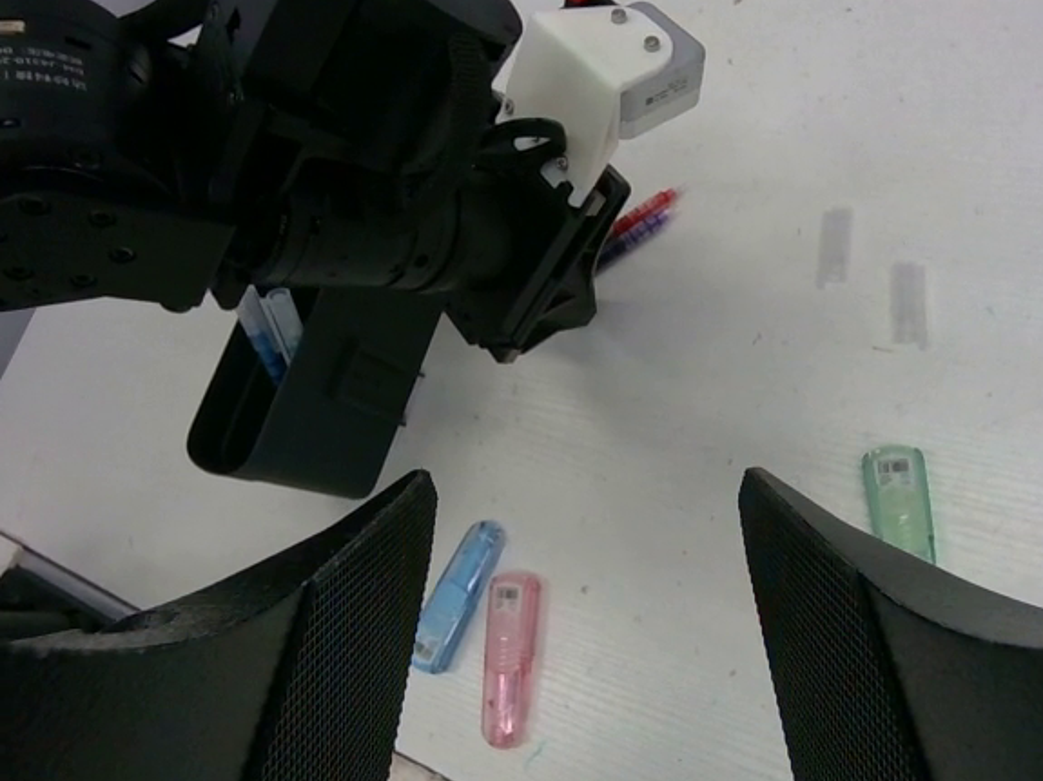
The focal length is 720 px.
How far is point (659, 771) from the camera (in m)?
0.33
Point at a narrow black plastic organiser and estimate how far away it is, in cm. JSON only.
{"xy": [316, 433], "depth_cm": 38.5}
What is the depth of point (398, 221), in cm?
23.5
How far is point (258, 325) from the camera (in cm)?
35.9
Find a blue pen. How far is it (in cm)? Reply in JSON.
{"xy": [448, 609], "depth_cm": 38.5}
